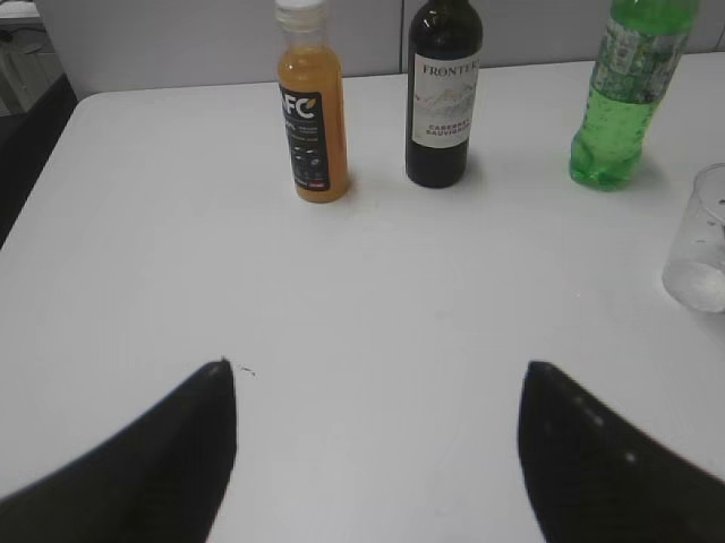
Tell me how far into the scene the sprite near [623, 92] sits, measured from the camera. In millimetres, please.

about 453 mm

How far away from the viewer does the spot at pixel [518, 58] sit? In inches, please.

about 27.7 in

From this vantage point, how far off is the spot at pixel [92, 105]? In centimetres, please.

about 65.8 cm

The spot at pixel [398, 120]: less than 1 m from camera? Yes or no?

yes

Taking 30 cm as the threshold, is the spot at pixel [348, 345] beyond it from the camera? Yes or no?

yes

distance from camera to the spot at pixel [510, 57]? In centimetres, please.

about 70.3 cm

